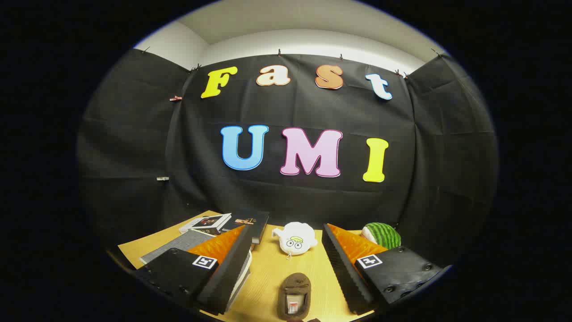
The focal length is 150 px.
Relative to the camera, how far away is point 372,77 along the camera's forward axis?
0.724 meters

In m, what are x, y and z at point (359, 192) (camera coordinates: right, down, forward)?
(0.438, 0.187, 0.831)

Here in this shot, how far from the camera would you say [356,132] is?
795 millimetres

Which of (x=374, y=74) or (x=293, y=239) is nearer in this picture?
(x=293, y=239)

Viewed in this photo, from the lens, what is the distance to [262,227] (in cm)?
55.1

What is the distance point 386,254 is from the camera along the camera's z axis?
61mm

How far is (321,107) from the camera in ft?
2.627

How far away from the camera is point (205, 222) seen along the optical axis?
56.9 cm

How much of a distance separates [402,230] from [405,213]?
0.143 metres

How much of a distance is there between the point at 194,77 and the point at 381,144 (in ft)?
5.436

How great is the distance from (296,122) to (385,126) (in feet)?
1.896

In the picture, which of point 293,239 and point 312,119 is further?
point 312,119

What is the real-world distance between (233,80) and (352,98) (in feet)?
2.786

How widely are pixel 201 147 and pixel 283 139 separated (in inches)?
22.71

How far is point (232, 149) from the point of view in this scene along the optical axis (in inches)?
34.93

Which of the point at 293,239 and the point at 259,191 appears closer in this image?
the point at 293,239

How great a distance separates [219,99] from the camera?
2.856ft

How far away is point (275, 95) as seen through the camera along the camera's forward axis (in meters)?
0.826

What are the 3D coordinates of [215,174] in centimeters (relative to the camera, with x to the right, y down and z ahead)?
(-50.0, 6.0, 89.1)

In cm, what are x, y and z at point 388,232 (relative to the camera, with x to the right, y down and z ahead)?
(38.5, 29.3, 42.1)

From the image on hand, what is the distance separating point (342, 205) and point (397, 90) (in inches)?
40.85
